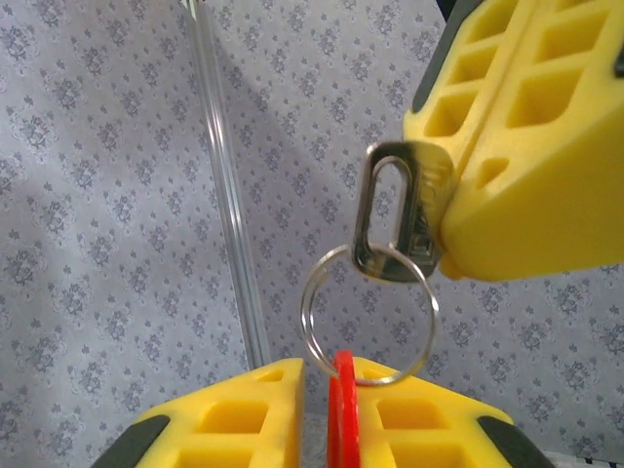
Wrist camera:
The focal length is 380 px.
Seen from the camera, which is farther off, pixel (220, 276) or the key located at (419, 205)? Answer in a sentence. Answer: Pixel (220, 276) is farther.
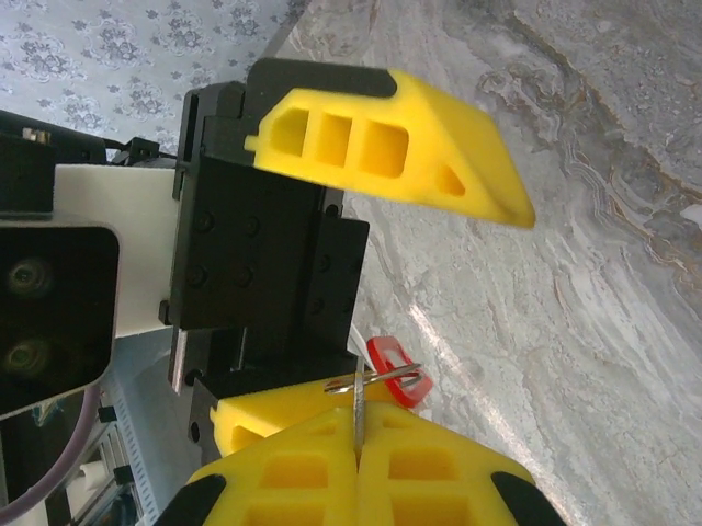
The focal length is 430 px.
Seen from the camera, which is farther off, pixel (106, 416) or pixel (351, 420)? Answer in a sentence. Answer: Pixel (106, 416) is farther.
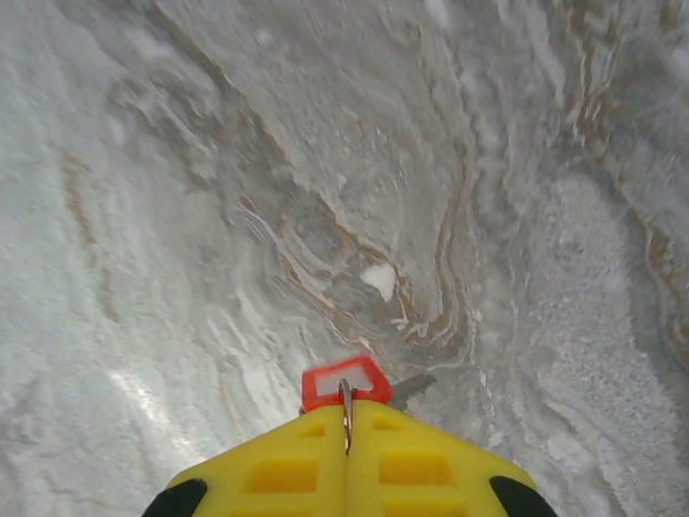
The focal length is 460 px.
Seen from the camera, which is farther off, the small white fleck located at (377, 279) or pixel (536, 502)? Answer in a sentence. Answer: The small white fleck located at (377, 279) is farther.
